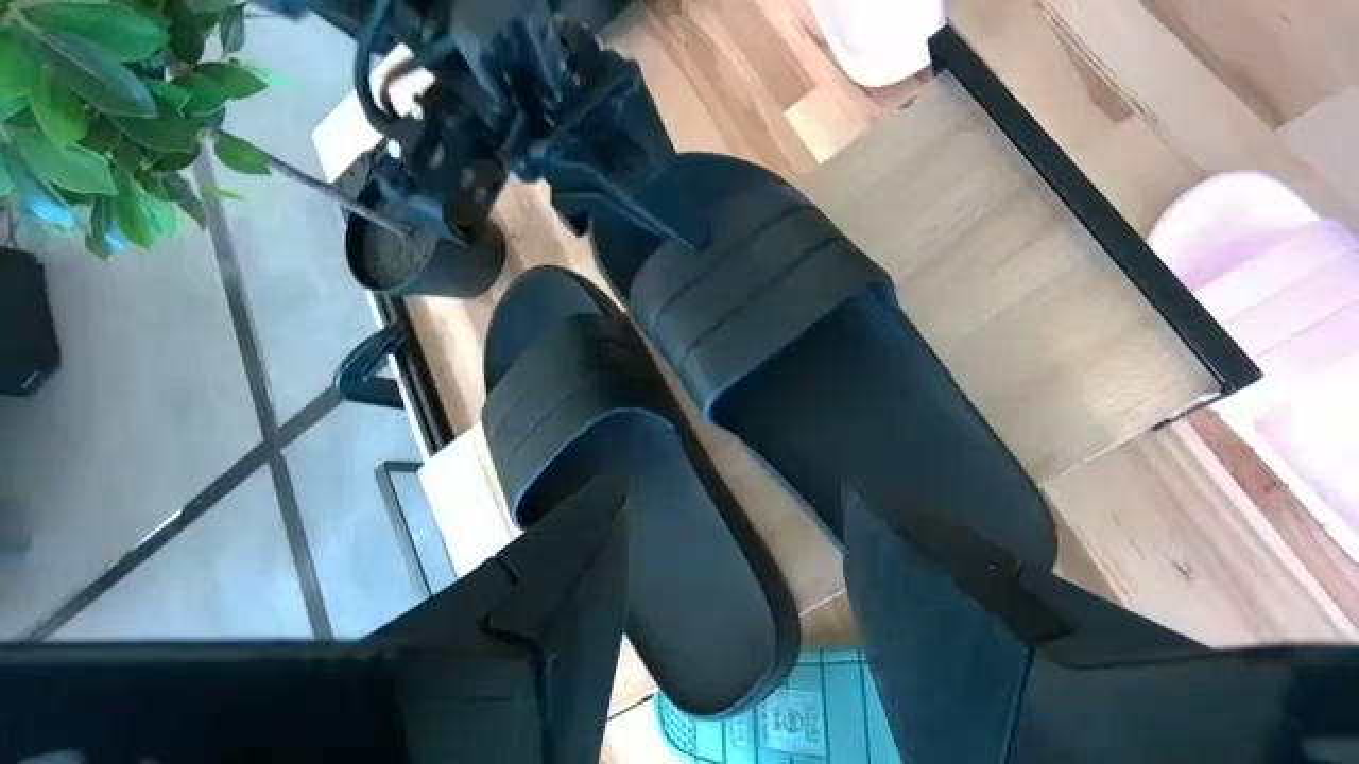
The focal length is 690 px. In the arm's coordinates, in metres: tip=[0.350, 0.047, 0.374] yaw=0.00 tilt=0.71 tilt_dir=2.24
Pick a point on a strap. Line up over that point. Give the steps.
Strap: pixel (733, 298)
Where the gripper would land: (982, 515)
Offset right in the picture: about -0.068 m
Offset up in the picture: about 0.090 m
Picture right, in the arm's axes = (cos(yaw), sin(yaw)) = (cos(0.00), sin(0.00)) = (1.000, 0.000)
Picture up, in the arm's axes = (-sin(yaw), cos(yaw)) = (0.000, 1.000)
Move = offset right * picture right + offset up * picture up = -0.068 * (1.000, 0.000) + 0.090 * (0.000, 1.000) = (-0.068, 0.090) m
Goal = tip + move = (0.350, 0.047) + (-0.068, 0.090) = (0.282, 0.137) m
Distance to move = sqrt((-0.068)^2 + 0.090^2) = 0.113 m
Lined up before the move (within 0.02 m)? 0.113 >= 0.02, so no
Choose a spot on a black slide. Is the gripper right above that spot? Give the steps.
Black slide: pixel (582, 417)
Where the gripper would land: (982, 515)
Offset right in the picture: about -0.155 m
Offset up in the picture: about 0.048 m
Picture right, in the arm's axes = (cos(yaw), sin(yaw)) = (cos(0.00), sin(0.00)) = (1.000, 0.000)
Picture up, in the arm's axes = (-sin(yaw), cos(yaw)) = (0.000, 1.000)
Move = offset right * picture right + offset up * picture up = -0.155 * (1.000, 0.000) + 0.048 * (0.000, 1.000) = (-0.155, 0.048) m
Goal = tip + move = (0.350, 0.047) + (-0.155, 0.048) = (0.195, 0.095) m
Distance to move = sqrt((-0.155)^2 + 0.048^2) = 0.162 m
Lined up (within 0.02 m)? 0.162 >= 0.02, so no
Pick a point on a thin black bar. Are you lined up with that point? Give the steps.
Thin black bar: pixel (956, 60)
Where the gripper would land: (982, 515)
Offset right in the picture: about 0.020 m, ignoring height (the point only appears left of the landing spot because of the viewpoint)
Offset up in the picture: about 0.226 m
Picture right, in the arm's axes = (cos(yaw), sin(yaw)) = (cos(0.00), sin(0.00)) = (1.000, 0.000)
Picture up, in the arm's axes = (-sin(yaw), cos(yaw)) = (0.000, 1.000)
Move = offset right * picture right + offset up * picture up = 0.020 * (1.000, 0.000) + 0.226 * (0.000, 1.000) = (0.020, 0.226) m
Goal = tip + move = (0.350, 0.047) + (0.020, 0.226) = (0.370, 0.273) m
Distance to move = sqrt(0.020^2 + 0.226^2) = 0.227 m
Lined up (within 0.02 m)? 0.227 >= 0.02, so no
